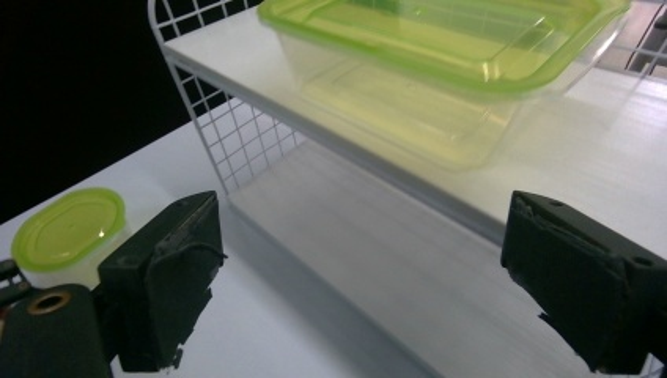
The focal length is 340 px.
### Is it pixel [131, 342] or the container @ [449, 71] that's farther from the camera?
The container @ [449, 71].

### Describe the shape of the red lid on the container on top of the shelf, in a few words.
The lid is green, and rectangular.

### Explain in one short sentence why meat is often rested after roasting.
Resting lets the meat hold on to more of its juices when it is cut.

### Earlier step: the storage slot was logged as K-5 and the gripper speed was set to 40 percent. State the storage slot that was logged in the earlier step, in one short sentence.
The storage slot was logged as K-5.

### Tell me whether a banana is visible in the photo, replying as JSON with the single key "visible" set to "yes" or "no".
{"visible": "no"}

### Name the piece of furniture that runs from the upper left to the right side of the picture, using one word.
Shelf

